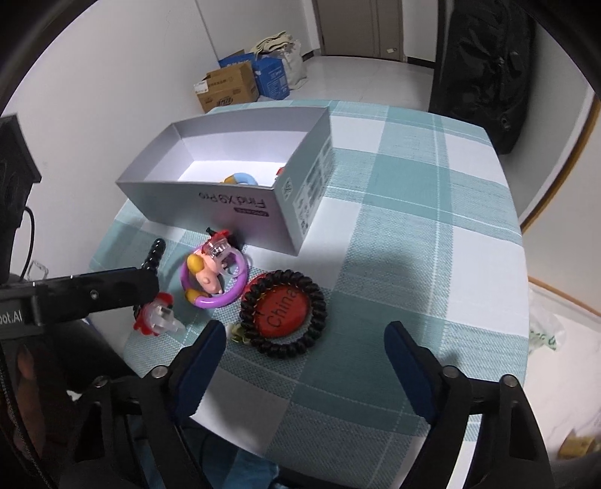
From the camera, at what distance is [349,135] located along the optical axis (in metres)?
0.221

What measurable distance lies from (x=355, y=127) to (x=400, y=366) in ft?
0.802

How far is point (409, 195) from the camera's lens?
0.169 m

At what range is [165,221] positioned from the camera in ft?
0.634

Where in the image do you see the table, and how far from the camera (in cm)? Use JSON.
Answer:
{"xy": [432, 211], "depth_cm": 15.8}

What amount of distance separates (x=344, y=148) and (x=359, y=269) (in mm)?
134

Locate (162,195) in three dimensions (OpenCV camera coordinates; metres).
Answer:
(-0.109, -0.050, 0.146)

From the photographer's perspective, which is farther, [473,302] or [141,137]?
[141,137]

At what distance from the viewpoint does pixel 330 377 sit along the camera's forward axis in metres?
0.117

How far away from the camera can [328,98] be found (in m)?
1.115

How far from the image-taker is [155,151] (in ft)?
0.619

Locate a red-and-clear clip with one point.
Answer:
[154, 320]

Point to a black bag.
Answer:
[485, 64]

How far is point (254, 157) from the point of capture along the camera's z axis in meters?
0.213

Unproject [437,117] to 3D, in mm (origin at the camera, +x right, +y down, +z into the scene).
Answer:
(174, -189, 226)

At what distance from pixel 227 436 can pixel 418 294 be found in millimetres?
147

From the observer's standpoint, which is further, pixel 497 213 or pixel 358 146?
pixel 358 146

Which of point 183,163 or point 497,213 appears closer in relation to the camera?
point 497,213

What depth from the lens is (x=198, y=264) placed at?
0.141 m

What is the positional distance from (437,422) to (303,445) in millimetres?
86
